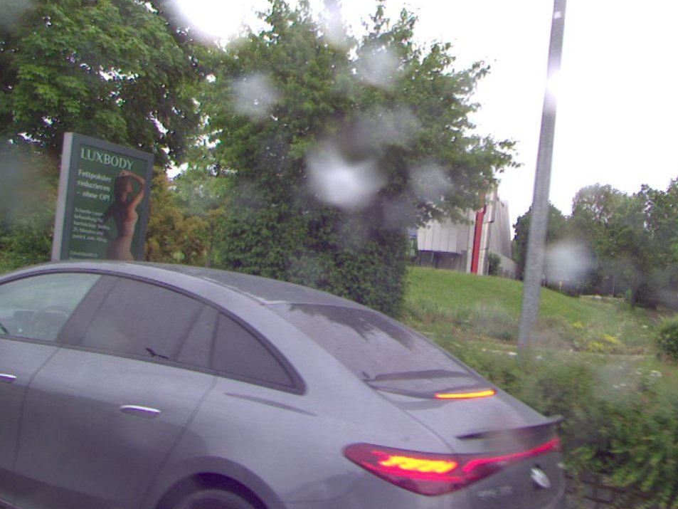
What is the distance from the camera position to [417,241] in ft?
30.1

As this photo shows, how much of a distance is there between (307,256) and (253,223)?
2.82 feet

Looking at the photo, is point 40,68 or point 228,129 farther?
point 40,68

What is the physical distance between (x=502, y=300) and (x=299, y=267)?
3786cm

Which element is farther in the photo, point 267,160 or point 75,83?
point 75,83

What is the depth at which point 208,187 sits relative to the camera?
2389 centimetres

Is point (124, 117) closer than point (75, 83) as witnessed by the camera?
No

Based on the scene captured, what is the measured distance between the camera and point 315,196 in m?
9.38

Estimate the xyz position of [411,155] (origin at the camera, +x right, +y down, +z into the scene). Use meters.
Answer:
(0.94, -1.22, 9.04)

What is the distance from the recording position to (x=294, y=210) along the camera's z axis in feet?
28.9

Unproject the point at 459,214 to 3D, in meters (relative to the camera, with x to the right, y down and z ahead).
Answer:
(1.51, -0.47, 8.70)

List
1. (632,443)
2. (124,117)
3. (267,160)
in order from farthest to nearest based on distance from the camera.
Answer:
(124,117), (267,160), (632,443)

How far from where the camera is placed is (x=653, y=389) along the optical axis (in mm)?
5464

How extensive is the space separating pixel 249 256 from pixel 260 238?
0.88ft

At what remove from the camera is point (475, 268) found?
5308 centimetres

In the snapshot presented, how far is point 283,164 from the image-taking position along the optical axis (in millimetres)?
9144

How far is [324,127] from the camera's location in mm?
7960

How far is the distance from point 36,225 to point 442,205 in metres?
6.54

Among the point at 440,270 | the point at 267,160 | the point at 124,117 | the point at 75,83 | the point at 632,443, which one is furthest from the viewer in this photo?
the point at 440,270

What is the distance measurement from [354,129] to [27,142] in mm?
7235

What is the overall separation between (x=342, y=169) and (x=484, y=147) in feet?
7.49

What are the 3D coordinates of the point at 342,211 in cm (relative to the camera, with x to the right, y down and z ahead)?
(6, -53, 910)

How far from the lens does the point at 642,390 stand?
18.1ft
